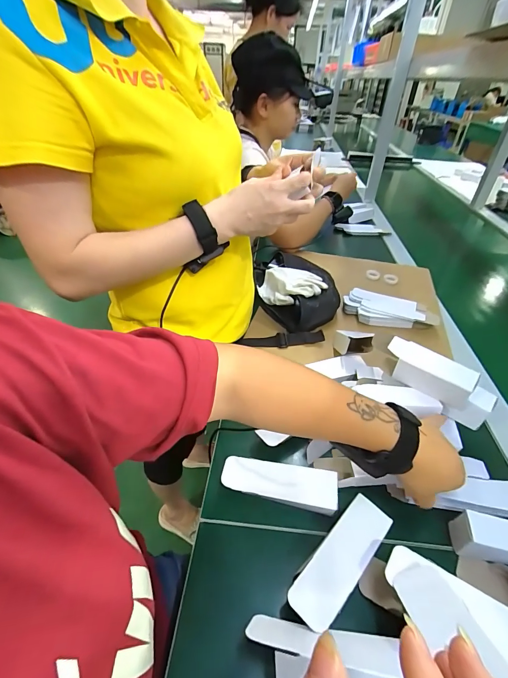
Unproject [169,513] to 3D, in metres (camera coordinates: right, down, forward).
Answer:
(-0.269, 0.555, 1.027)

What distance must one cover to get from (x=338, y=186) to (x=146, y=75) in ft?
2.46

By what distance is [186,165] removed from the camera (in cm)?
38.0

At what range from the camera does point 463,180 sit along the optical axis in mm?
1720

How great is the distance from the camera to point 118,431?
0.724 feet

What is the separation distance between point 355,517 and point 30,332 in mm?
348

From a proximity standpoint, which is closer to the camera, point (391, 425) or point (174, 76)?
point (391, 425)

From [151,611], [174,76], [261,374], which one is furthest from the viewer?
[174,76]

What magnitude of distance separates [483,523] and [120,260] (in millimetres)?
494

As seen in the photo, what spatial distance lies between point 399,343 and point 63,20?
51.2 centimetres

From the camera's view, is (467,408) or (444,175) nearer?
(467,408)

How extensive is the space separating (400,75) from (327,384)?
1.25 meters

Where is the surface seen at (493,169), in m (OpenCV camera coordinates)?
(0.896, -0.632, 1.204)

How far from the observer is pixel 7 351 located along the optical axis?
179mm

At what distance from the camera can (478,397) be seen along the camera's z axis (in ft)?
1.38

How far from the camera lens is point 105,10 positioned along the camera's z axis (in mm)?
314

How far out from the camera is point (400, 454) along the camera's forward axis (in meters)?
0.29

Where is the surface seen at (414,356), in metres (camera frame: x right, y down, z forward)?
(0.204, 0.022, 0.410)

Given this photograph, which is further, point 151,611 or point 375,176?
point 375,176

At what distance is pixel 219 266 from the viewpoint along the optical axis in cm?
48.7

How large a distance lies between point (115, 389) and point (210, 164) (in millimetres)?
331

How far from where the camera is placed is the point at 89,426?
0.21 metres

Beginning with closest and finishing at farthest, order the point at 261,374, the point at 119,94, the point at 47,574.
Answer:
the point at 47,574 → the point at 261,374 → the point at 119,94
